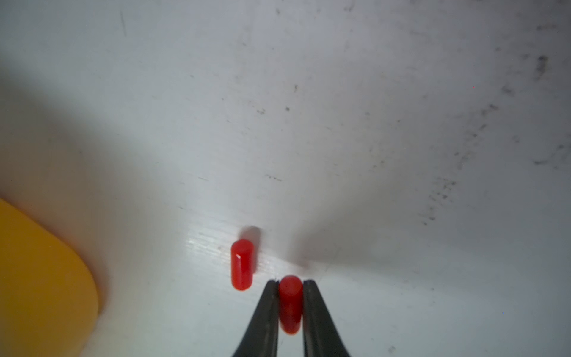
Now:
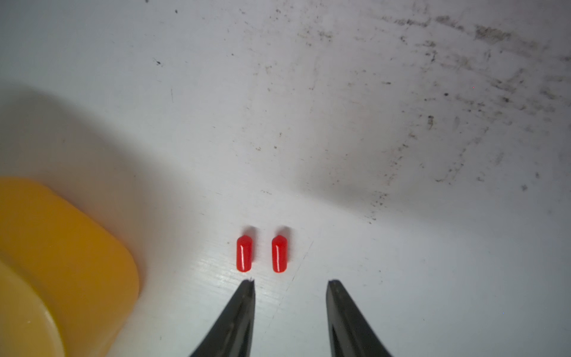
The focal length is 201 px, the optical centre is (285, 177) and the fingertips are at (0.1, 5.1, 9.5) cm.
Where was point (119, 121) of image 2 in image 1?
[53, 72]
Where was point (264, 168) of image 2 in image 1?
[271, 142]
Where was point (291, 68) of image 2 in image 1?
out of view
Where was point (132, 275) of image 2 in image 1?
[89, 287]
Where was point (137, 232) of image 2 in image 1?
[93, 231]
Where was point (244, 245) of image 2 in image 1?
[242, 254]
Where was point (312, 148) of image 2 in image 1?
[345, 112]
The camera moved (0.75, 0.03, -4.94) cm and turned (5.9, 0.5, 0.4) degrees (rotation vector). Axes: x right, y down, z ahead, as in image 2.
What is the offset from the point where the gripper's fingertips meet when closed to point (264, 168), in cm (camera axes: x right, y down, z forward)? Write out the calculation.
In image 1: (271, 142)
Lens distortion: small
Without the rotation = (271, 142) rotated by (-5.9, -0.5, -0.4) degrees = (269, 163)
Disparity in x = 269 - 264 = 5 px, too small to triangulate
Depth ≈ 14.9 cm
Right of the camera = (x - centre x) · depth / focal length = (264 - 285) · 14.9 / 201 = -1.6 cm
Down from the camera = (y - centre y) · depth / focal length = (168 - 177) · 14.9 / 201 = -0.7 cm
From the fingertips = (right, down, depth) - fingertips = (-1.6, -0.7, 14.9) - (0.1, 5.1, 9.5) = (-1.7, -5.8, 5.4) cm
Is that point where the fingertips would close? no
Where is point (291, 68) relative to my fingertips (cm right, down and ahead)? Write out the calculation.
In image 1: out of view, so can't triangulate
Depth ≈ 14.2 cm
Right of the camera ≈ 0.4 cm
Down from the camera ≈ -7.2 cm
From the fingertips = (right, down, depth) - fingertips = (0.4, -7.2, 14.2) - (0.1, 5.1, 9.5) = (0.3, -12.3, 4.7) cm
Is that point where the fingertips would close? no
